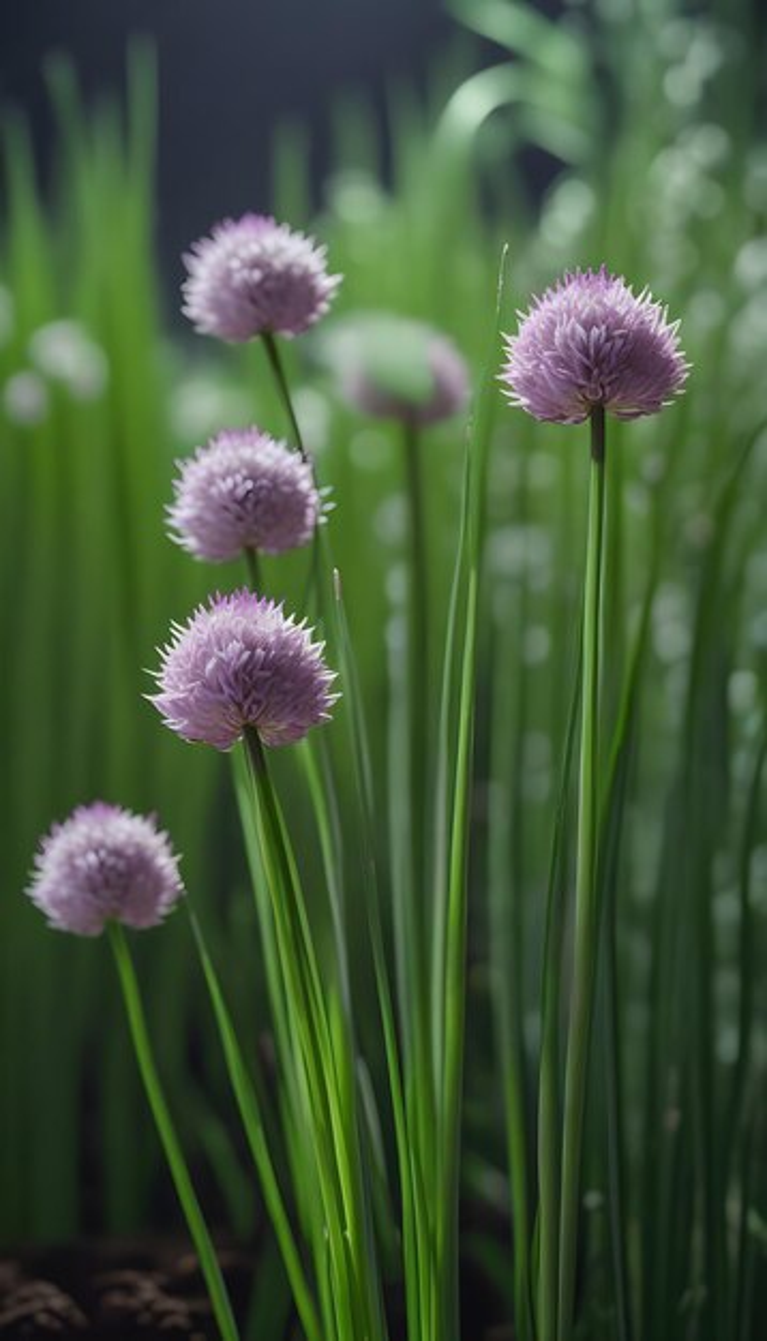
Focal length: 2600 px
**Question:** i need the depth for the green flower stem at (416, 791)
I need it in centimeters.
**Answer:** About 65.4cm.

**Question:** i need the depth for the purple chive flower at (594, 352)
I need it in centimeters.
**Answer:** About 48.1cm.

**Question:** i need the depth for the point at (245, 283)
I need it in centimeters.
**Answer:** About 55.4cm.

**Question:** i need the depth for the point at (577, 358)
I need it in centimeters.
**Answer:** About 48.2cm.

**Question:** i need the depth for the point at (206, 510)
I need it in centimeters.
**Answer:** About 53.8cm.

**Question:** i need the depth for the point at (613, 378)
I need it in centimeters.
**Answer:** About 48.3cm.

